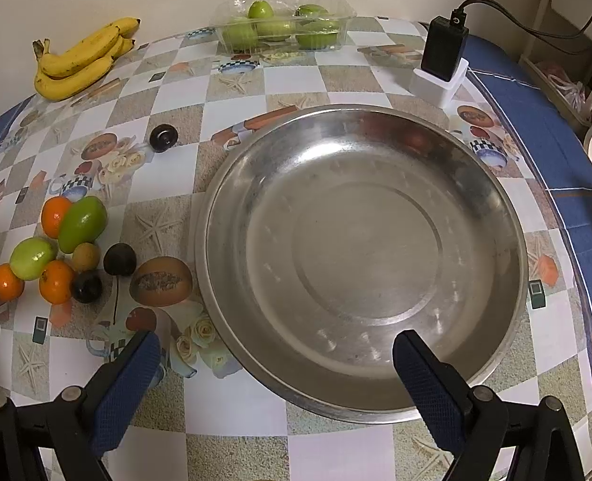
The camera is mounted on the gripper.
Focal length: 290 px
1. The spot at (510, 137) is how far from the camera? Answer in a sentence.
The estimated depth of the spot at (510, 137) from the camera is 10.4 inches.
2. closest to cam between the spot at (53, 391) and the spot at (61, 250)? Answer in a sentence.
Depth-wise, of the spot at (53, 391) and the spot at (61, 250), the nearer is the spot at (53, 391).
3. I want to know how far the spot at (292, 118) is from the camera. Answer in a sentence.
The camera sees the spot at (292, 118) at a depth of 8.7 inches.
